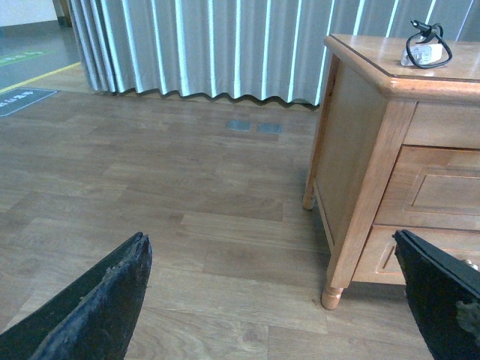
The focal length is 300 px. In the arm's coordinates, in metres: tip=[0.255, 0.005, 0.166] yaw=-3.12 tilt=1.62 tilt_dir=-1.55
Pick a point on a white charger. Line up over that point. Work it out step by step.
White charger: at (421, 52)
Spot straight below the gripper: below the image
Offset right in the image ≈ 0.239 m
Offset up in the image ≈ 0.362 m
Image right, in the arm's axes = (cos(yaw), sin(yaw)) = (cos(-3.12), sin(-3.12)) = (-1.000, -0.022)
Image up, in the arm's axes = (-sin(yaw), cos(yaw)) = (0.022, -1.000)
Move = offset right · image right + offset up · image up = 0.239 · (-1.000, -0.022) + 0.362 · (0.022, -1.000) = (-0.231, -0.367) m
New position = tip + move = (0.255, 0.005) + (-0.231, -0.367) = (0.024, -0.362) m
Distance to move = √((-0.231)² + (-0.367)²) = 0.434 m
Lined up to begin with (within 0.02 m)? 0.434 ≥ 0.02, so no
